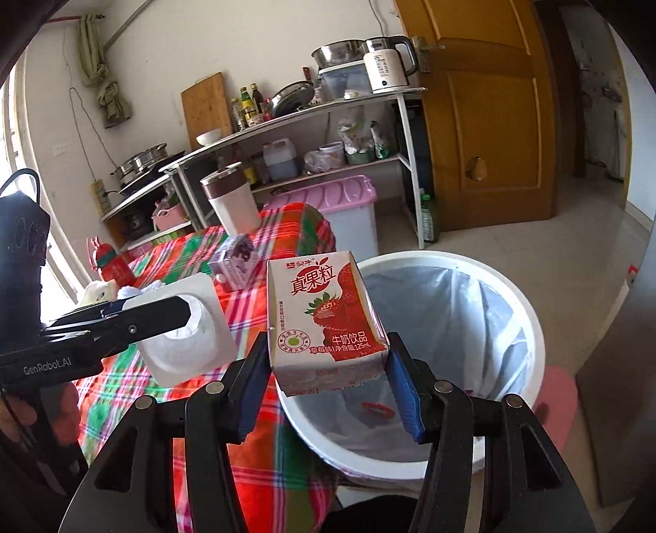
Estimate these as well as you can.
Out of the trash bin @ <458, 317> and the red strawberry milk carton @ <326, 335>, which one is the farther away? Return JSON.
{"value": "trash bin"}
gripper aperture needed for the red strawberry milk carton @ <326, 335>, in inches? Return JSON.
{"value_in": 2.0}
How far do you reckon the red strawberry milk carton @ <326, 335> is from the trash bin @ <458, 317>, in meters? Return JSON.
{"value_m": 0.227}
